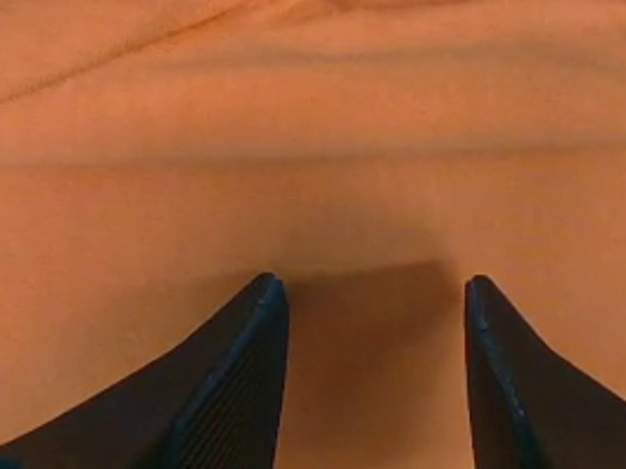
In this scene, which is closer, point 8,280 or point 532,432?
point 532,432

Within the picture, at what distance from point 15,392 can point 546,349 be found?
0.298 feet

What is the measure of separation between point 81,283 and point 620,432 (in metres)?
0.096

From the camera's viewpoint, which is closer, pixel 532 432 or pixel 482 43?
pixel 532 432

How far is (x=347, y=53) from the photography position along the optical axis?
14.1 centimetres

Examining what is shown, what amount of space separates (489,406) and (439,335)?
5.6 cm

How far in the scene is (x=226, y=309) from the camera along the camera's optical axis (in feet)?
0.430

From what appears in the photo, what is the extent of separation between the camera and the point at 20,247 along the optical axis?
152 millimetres

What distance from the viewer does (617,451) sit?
0.259 feet

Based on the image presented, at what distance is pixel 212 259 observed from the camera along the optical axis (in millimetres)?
154

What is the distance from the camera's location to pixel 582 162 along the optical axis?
0.498 feet

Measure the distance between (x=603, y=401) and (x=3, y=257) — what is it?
0.324 feet

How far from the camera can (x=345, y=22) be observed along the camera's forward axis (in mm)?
139

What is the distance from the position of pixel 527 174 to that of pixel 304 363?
0.049 meters

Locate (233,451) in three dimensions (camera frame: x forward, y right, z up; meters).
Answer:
(0.106, -0.009, -0.024)

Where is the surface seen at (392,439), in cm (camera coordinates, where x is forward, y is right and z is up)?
(16.5, 1.4, -3.6)

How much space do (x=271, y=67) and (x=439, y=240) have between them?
0.132 feet

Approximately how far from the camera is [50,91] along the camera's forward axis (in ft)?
0.466

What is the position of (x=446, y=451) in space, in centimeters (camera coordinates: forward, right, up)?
(16.7, 2.4, -3.9)

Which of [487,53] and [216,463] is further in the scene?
[487,53]

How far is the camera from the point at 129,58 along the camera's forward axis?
0.141 m
